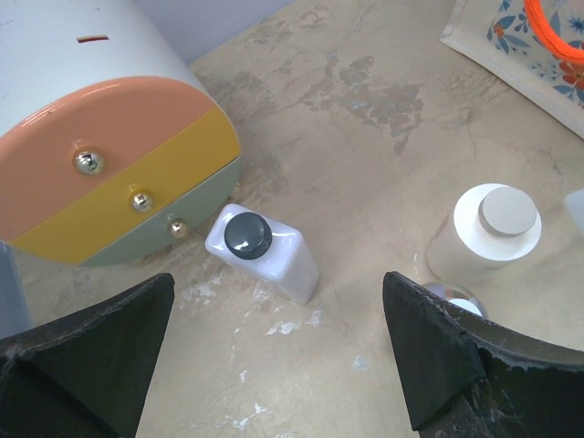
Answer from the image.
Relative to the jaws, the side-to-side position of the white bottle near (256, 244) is 0.8 inches left.
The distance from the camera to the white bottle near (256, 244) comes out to 10.4 inches.
